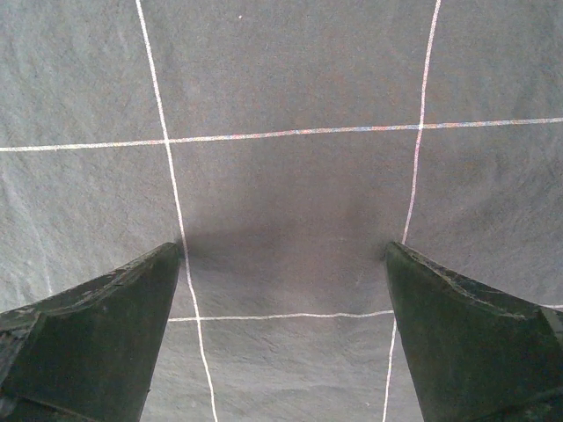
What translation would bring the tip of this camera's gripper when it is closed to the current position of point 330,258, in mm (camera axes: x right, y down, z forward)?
(22, 4, 1)

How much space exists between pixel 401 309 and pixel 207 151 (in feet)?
0.31

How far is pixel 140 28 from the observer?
11.6 centimetres

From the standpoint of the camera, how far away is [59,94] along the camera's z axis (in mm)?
126

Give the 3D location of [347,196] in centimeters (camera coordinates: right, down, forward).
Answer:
(2.6, -0.6, 13.8)

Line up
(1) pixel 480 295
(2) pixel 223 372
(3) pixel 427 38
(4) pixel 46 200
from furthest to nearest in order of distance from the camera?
(2) pixel 223 372 > (4) pixel 46 200 > (3) pixel 427 38 > (1) pixel 480 295

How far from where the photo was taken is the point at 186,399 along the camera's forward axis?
0.19m

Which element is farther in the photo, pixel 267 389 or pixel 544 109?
pixel 267 389

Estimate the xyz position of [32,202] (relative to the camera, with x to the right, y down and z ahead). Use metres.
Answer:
(-0.106, -0.004, 0.144)

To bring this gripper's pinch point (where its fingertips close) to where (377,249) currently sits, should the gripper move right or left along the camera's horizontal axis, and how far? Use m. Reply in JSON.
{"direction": "right", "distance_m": 0.042}

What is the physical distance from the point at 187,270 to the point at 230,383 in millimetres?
74

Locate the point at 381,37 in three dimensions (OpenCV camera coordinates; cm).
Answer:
(3.3, -5.8, 11.5)

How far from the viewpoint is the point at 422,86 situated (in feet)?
0.40

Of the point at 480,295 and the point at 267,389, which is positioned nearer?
the point at 480,295

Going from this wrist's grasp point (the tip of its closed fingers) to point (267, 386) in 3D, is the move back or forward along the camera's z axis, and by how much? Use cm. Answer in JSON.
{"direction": "forward", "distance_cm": 3.6}

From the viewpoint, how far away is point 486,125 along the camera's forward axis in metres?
0.12

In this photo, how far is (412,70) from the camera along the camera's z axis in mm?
119

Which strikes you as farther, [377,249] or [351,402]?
[351,402]

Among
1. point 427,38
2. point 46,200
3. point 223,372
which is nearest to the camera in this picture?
point 427,38

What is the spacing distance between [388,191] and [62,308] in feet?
0.37

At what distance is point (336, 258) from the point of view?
0.15m

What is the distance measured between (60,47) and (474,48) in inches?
5.62

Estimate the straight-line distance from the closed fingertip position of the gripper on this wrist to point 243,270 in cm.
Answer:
2.0

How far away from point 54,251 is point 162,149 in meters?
0.07

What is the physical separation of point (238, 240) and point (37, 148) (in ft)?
0.29

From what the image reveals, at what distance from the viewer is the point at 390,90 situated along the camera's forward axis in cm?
12.1

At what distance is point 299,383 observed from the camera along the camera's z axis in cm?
18.3
